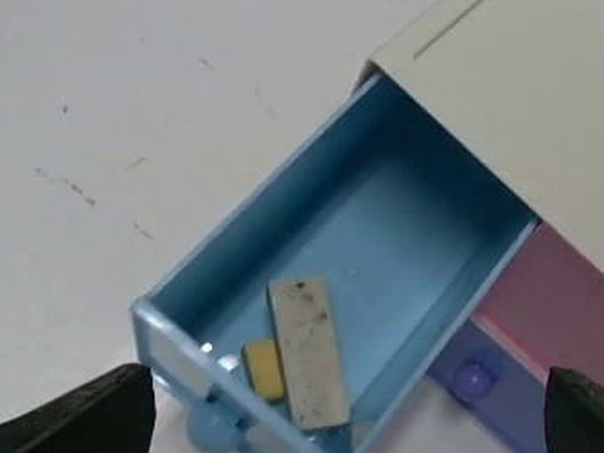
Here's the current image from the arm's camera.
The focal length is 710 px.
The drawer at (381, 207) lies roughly 156 millimeters from the fingertips.
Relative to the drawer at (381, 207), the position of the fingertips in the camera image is lower.
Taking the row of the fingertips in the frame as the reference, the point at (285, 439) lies below it.
